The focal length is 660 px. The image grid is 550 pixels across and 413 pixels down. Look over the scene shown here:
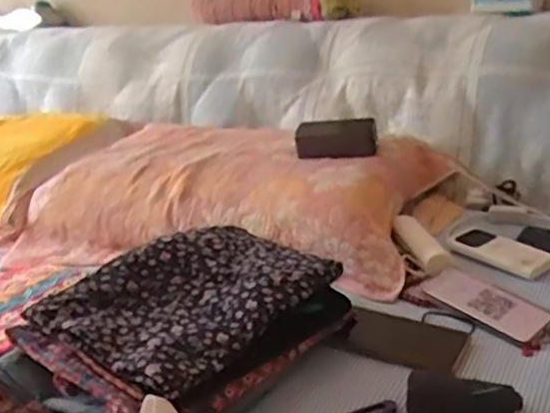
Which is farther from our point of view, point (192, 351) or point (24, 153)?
point (24, 153)

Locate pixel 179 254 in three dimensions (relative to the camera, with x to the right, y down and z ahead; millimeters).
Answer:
(-109, 55, 769)

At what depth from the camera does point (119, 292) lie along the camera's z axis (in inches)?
28.38

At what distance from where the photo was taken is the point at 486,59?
1.139 meters

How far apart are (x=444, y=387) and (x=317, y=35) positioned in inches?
36.32

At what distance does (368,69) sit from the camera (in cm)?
124.4

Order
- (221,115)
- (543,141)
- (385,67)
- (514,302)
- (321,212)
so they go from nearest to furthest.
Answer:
1. (514,302)
2. (321,212)
3. (543,141)
4. (385,67)
5. (221,115)

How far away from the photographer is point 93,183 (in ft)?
3.748

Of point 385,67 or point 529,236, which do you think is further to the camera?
point 385,67

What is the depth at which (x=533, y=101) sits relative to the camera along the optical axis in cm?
110.0

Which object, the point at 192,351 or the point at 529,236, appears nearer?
the point at 192,351

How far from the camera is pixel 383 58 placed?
1.222m

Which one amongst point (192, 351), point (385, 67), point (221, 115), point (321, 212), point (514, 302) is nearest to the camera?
point (192, 351)

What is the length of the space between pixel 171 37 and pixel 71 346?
969mm

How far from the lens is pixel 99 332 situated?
65.3 cm

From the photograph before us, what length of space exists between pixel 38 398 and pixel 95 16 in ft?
5.761

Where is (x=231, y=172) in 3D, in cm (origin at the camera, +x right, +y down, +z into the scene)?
(-6.9, -5.4, 107.6)

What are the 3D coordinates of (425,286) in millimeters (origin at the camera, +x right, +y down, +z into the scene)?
(198, 105, 857)

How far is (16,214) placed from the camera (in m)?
1.211

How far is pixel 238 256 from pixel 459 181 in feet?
1.759

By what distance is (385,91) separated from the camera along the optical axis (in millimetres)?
1244

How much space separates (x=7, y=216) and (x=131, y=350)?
2.211ft

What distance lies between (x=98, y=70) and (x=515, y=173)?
966mm
